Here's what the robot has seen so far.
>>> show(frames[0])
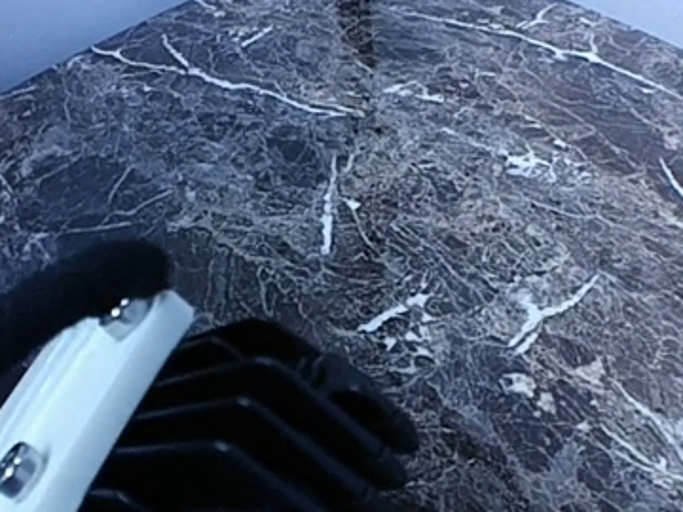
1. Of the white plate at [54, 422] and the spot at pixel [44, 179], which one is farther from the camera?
The spot at pixel [44, 179] is the more distant one.
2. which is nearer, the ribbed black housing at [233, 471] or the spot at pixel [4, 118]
The ribbed black housing at [233, 471], I think.
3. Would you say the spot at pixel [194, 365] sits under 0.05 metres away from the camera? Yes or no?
No.
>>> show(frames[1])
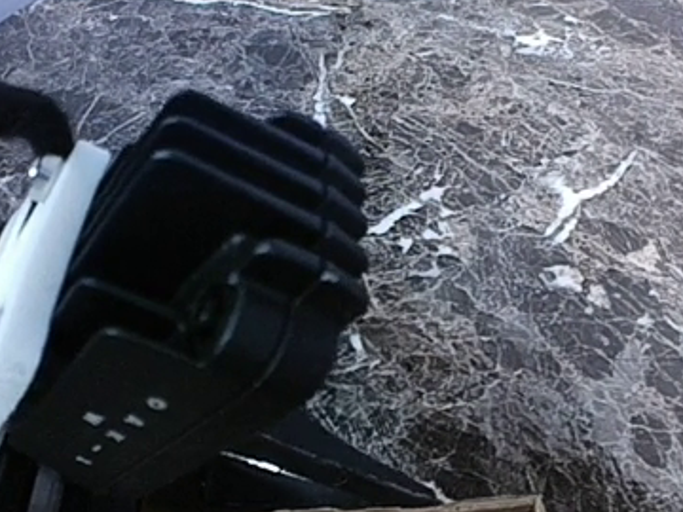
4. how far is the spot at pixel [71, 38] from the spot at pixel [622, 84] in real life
approx 0.363 metres
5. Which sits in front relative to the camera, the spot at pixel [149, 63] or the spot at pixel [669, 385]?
The spot at pixel [669, 385] is nearer the lens.
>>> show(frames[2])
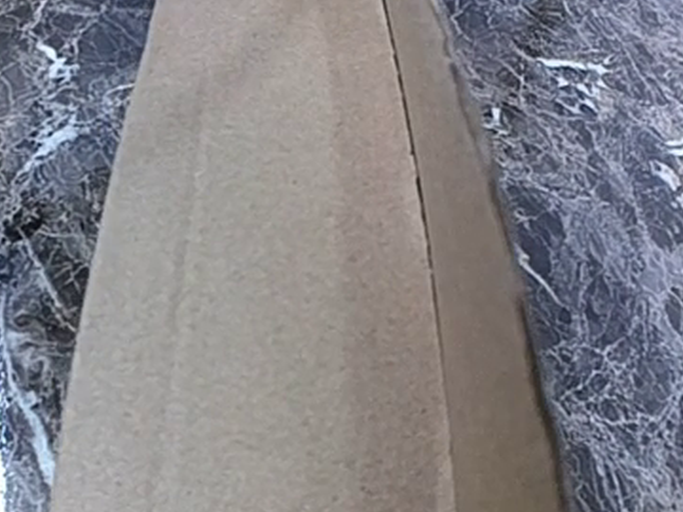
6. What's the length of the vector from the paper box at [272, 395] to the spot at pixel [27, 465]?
Estimated: 0.123 metres.
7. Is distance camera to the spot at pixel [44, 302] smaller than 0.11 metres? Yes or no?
No.
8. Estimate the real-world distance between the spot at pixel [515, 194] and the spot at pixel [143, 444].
I'd say 0.198 metres.
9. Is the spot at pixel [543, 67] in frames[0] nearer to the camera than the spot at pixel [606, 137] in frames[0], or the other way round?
The spot at pixel [606, 137] in frames[0] is nearer the lens.
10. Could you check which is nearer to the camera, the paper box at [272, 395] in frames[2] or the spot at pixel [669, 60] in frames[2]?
Should be the paper box at [272, 395] in frames[2].
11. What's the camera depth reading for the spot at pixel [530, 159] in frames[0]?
Around 0.392 metres.
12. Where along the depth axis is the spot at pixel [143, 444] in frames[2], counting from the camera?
Depth: 0.070 metres.
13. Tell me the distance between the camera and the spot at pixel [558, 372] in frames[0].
The spot at pixel [558, 372] in frames[0] sits about 0.285 metres away.
